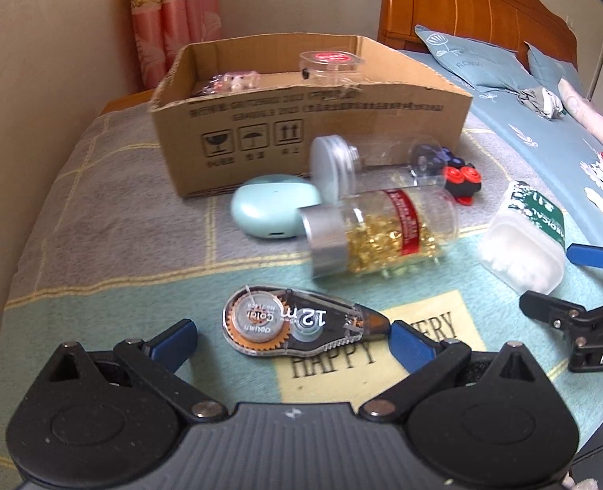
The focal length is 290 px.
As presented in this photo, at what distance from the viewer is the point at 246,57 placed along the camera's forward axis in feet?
1.070

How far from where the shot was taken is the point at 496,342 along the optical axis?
14.0 centimetres

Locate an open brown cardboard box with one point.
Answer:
(312,119)

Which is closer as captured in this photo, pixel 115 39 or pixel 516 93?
pixel 115 39

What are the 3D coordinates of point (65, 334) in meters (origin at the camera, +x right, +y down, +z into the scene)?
(-0.144, 0.053, 0.130)

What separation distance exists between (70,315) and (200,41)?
0.696m

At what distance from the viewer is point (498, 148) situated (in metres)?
0.288

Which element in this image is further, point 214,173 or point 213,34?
point 213,34

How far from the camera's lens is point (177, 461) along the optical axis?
0.040m

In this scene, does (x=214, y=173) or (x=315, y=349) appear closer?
(x=315, y=349)

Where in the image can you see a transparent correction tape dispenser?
[300, 323]

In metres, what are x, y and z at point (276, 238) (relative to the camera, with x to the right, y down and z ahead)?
(-0.015, -0.004, 0.181)

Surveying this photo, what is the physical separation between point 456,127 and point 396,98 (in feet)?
0.236

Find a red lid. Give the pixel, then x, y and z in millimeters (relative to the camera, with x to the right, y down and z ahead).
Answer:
(332, 65), at (35, -195, 278)

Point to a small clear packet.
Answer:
(233, 81)

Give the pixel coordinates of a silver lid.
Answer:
(326,241)

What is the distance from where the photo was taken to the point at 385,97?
0.178 meters

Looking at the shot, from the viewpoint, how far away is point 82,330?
0.134m

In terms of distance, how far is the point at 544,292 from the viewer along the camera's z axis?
0.466 ft

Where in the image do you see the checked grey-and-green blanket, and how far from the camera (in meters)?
(100, 233), 0.178 meters

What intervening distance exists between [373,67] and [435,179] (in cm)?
22.6

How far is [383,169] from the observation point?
0.229 m

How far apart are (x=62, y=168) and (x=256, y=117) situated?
0.244m
